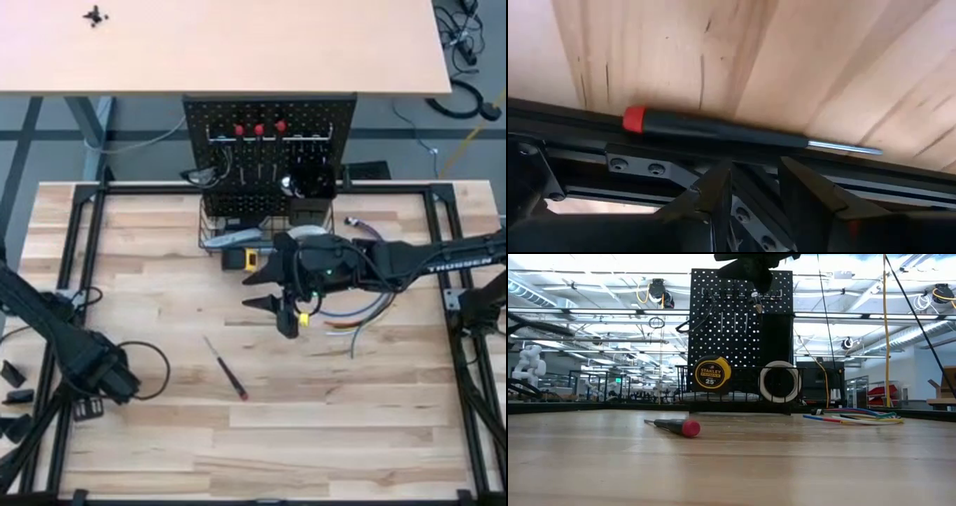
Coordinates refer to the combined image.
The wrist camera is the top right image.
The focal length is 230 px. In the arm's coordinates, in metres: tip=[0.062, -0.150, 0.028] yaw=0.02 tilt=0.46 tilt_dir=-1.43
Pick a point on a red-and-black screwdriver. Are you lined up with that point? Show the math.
Red-and-black screwdriver: at (712, 127)
Going straight down, the gripper lands at: (747, 120)
Error right in the picture ≈ -0.021 m
Error up in the picture ≈ 0.000 m
Picture right, in the arm's axes = (cos(yaw), sin(yaw)) = (cos(0.02), sin(0.02)) = (1.000, 0.020)
Picture up, in the arm's axes = (-sin(yaw), cos(yaw)) = (-0.020, 1.000)
Move = error right * picture right + error up * picture up = -0.021 * (1.000, 0.020) + 0.000 * (-0.020, 1.000) = (-0.021, 0.000) m
Goal = tip + move = (0.062, -0.150) + (-0.021, 0.000) = (0.041, -0.150) m
Distance to move = sqrt((-0.021)^2 + 0.000^2) = 0.021 m
Lined up (within 0.02 m)? 0.021 >= 0.02, so no
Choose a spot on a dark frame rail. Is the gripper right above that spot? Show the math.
Dark frame rail: at (557, 126)
Going straight down, the gripper lands at: (747, 120)
Error right in the picture ≈ -0.101 m
Error up in the picture ≈ 0.010 m (as if seen from straight overhead; perspective puts the point's pixel below the landing spot)
Picture right, in the arm's axes = (cos(yaw), sin(yaw)) = (cos(0.02), sin(0.02)) = (1.000, 0.020)
Picture up, in the arm's axes = (-sin(yaw), cos(yaw)) = (-0.020, 1.000)
Move = error right * picture right + error up * picture up = -0.101 * (1.000, 0.020) + 0.010 * (-0.020, 1.000) = (-0.101, 0.008) m
Goal = tip + move = (0.062, -0.150) + (-0.101, 0.008) = (-0.039, -0.142) m
Distance to move = sqrt((-0.101)^2 + 0.008^2) = 0.101 m
Lined up (within 0.02 m)? 0.101 >= 0.02, so no
